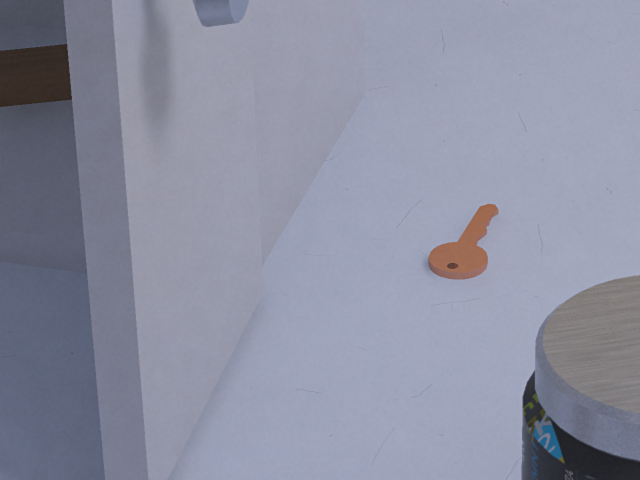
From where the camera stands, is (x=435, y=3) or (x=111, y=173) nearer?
(x=111, y=173)

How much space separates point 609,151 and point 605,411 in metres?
0.337

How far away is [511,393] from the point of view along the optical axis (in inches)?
34.00

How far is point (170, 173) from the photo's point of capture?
79.2cm

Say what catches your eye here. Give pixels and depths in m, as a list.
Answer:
- key [464, 250]: 0.935 m

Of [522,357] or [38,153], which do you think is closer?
[522,357]

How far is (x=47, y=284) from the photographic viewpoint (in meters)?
0.929

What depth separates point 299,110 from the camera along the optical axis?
957mm

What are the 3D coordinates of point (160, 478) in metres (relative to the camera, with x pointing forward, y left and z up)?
(0.816, 0.049, -0.073)

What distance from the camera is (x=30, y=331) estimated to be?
904 mm

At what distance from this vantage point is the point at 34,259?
0.939 metres

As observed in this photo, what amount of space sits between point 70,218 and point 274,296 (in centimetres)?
8.1

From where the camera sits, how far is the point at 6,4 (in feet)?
3.519

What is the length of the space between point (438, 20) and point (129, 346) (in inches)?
14.09

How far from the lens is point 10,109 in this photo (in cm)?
101.3

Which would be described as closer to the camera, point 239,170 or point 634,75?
point 239,170

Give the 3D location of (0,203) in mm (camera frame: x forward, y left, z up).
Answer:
(952, 115, 13)

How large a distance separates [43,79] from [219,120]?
0.191m
